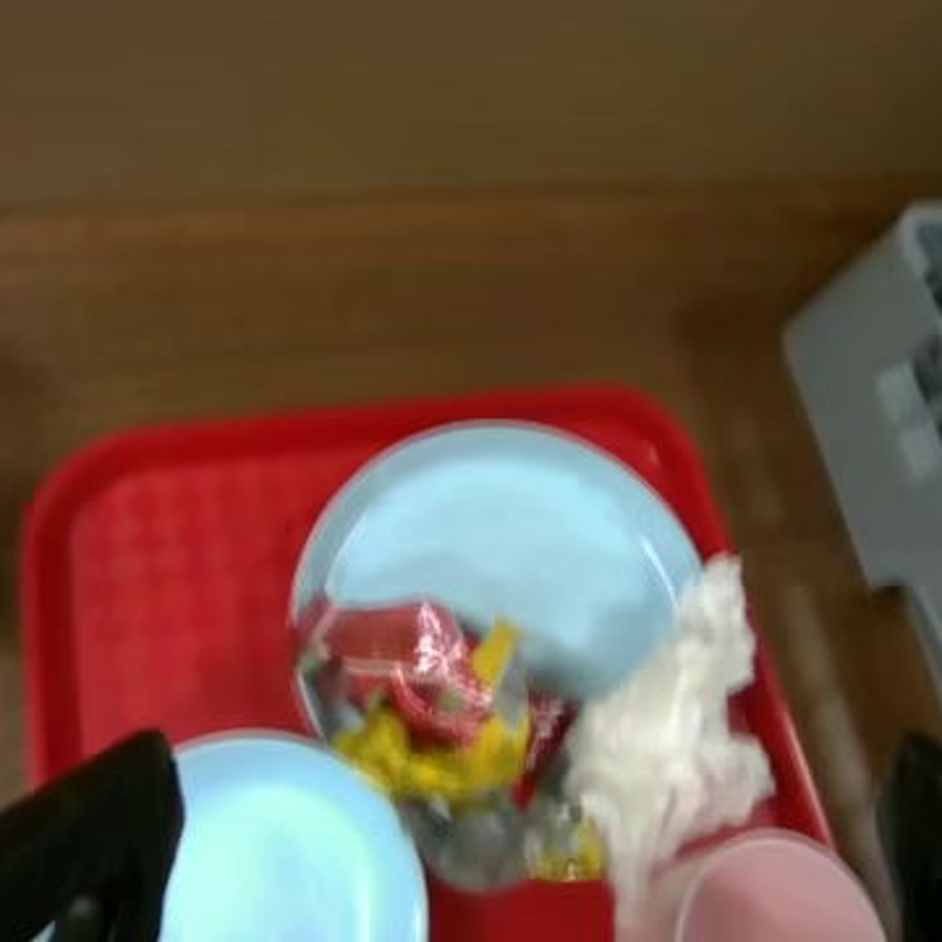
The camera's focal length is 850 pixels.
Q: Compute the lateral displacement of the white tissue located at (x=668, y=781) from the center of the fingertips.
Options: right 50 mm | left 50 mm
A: right 50 mm
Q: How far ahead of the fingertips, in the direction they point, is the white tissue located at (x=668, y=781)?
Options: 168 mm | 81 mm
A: 168 mm
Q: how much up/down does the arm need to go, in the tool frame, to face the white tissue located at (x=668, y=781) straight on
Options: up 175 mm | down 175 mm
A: down 175 mm
